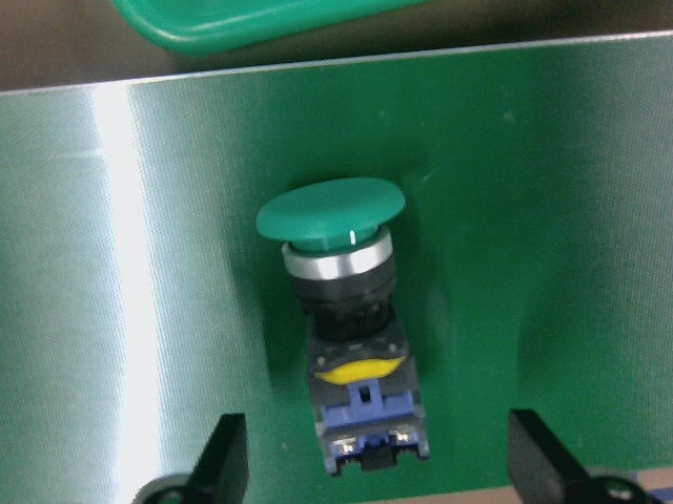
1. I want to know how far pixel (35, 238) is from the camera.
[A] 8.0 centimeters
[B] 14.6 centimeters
B
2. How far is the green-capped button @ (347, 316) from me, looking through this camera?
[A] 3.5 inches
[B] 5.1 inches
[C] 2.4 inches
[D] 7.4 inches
B
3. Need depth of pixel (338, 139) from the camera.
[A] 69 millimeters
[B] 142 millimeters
B
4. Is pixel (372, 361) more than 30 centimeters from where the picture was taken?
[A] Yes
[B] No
B
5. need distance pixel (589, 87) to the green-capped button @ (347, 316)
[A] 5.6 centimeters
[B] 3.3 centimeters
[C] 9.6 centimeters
C
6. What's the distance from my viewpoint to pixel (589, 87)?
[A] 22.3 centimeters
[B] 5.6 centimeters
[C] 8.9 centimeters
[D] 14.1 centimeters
D
